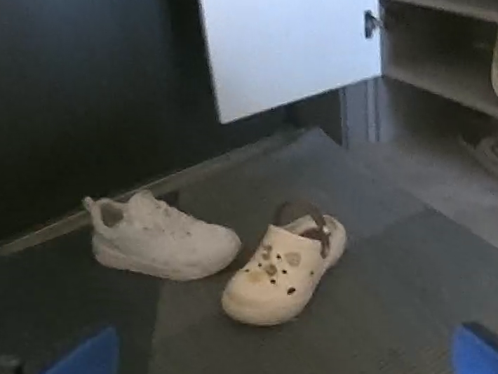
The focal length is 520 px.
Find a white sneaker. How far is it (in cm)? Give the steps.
Location: (142, 236)
Edges: (151, 275), (166, 204)
Size in pixels = sqrt((166 - 151)**2 + (275 - 204)**2) = 73 px
Physical size ~ 12.5 cm
Depth = focal length * physical size / size in pixels = 520 * 12.5 / 73 = 89.0 cm
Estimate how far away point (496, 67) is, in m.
0.842
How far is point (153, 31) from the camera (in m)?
1.012
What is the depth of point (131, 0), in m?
0.958
